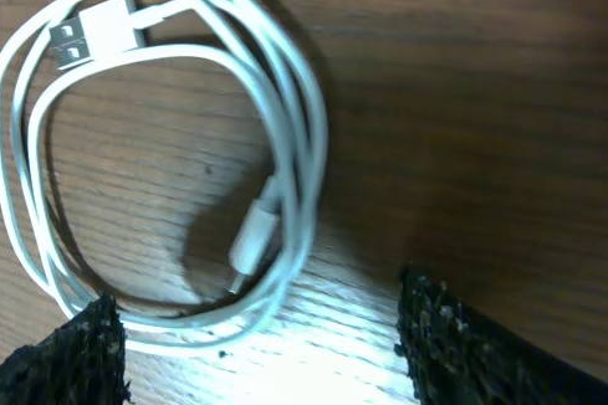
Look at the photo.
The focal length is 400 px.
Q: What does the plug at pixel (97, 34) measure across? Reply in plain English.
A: I'd put it at 1.3 cm.
